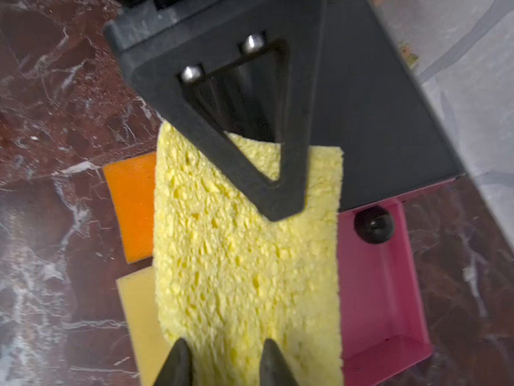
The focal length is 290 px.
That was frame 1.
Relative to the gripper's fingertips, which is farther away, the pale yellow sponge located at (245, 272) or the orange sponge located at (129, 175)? orange sponge
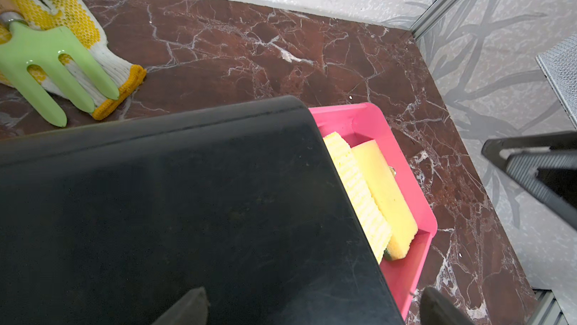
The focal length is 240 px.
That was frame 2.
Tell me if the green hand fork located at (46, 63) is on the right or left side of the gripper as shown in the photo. left
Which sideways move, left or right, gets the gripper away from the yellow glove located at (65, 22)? right
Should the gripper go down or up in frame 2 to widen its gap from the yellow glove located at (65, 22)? down
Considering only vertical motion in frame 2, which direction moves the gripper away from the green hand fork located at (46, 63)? down
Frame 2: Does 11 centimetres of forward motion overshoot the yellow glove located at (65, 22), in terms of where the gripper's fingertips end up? no
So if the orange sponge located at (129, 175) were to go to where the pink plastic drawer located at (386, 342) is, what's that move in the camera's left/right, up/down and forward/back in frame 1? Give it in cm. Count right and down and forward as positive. +30.3, +18.2, -1.6
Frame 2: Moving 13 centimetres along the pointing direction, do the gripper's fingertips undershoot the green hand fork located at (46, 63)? yes
